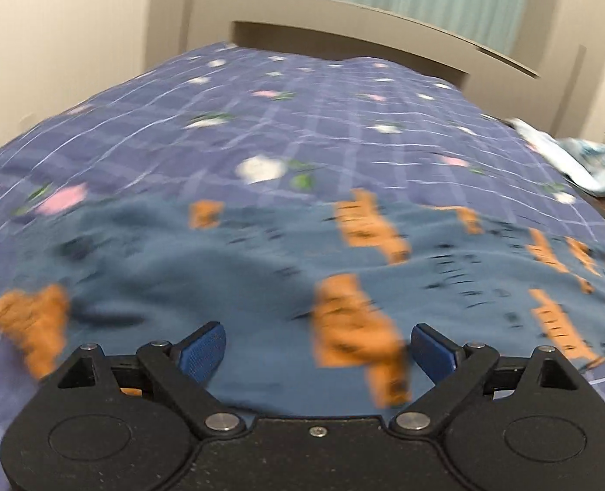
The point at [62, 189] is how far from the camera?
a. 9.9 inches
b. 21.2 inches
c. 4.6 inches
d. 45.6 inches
a
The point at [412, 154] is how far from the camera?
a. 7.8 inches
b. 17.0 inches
b
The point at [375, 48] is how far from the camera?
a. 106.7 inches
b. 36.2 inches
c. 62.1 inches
c
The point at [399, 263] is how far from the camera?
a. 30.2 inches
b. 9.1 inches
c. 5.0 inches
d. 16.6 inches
b
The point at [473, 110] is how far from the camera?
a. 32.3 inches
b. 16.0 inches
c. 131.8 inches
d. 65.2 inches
a
